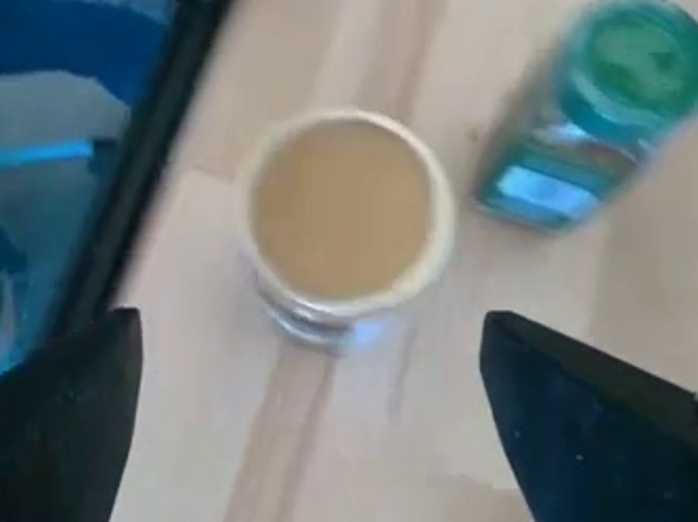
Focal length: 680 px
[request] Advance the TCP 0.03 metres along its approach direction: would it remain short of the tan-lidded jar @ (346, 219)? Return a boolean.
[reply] True
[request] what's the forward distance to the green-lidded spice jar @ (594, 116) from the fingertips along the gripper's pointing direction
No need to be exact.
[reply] Still 10 centimetres.
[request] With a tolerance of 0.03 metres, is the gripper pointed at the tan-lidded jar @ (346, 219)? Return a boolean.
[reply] True
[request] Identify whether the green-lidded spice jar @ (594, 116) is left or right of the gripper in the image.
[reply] Should be right.
